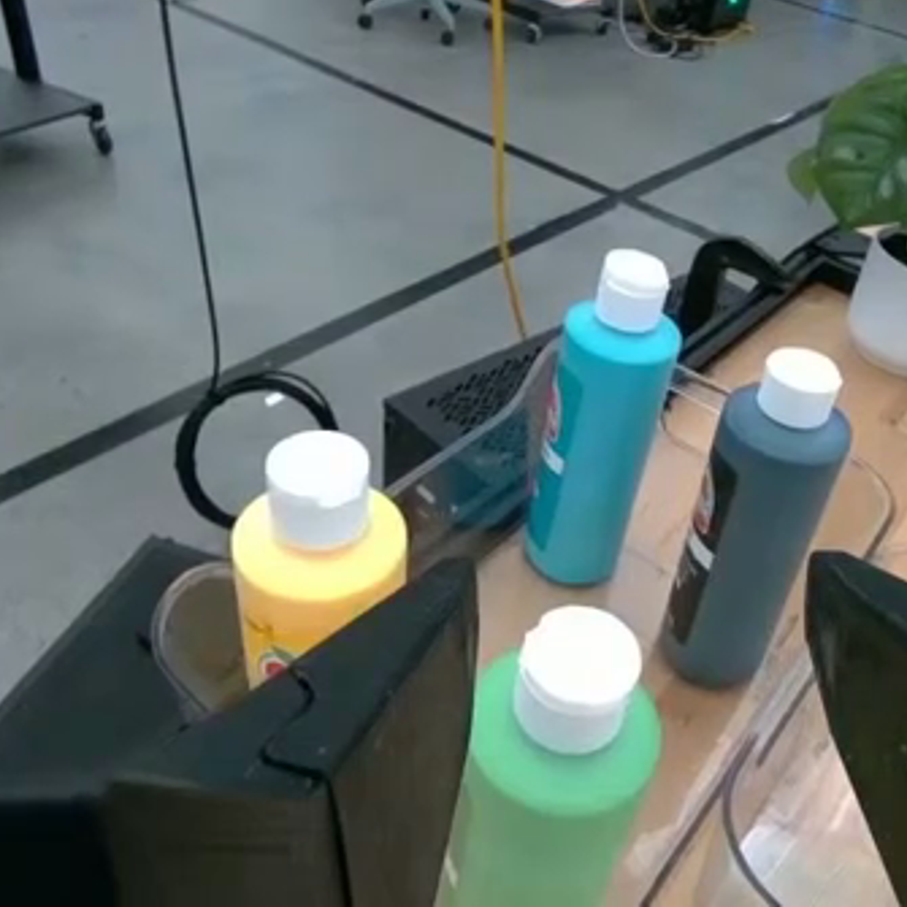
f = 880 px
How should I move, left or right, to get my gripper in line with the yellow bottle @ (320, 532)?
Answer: left
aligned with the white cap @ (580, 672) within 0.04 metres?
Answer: Nope
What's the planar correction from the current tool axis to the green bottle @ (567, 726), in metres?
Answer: left 0.007, then down 0.076
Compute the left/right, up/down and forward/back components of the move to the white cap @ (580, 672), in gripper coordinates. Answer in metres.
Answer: left 0.004, then down 0.063, then forward 0.069
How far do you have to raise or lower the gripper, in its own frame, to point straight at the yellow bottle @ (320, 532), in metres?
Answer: down 0.052
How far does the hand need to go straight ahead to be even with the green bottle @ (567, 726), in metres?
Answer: 0.067
